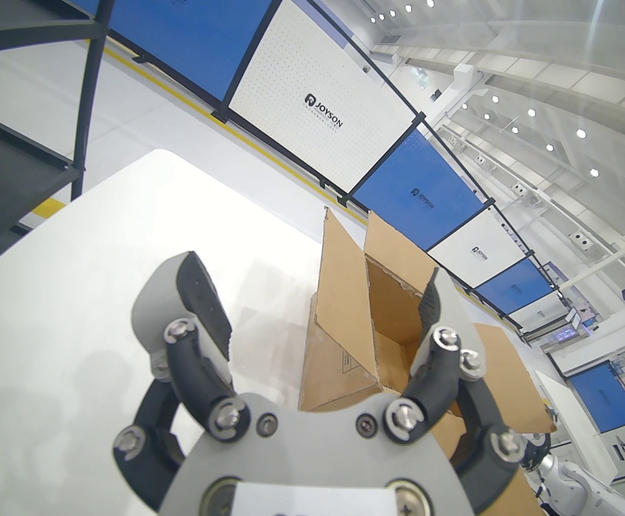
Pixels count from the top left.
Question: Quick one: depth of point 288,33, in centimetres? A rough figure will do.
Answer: 172 centimetres.

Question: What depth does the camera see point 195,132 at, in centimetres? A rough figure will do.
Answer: 173 centimetres.

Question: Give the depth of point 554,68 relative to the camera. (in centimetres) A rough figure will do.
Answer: 382 centimetres.

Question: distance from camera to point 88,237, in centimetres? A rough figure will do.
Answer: 31 centimetres.

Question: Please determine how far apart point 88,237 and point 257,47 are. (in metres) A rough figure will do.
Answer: 2.18 metres.

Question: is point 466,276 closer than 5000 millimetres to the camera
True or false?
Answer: True.

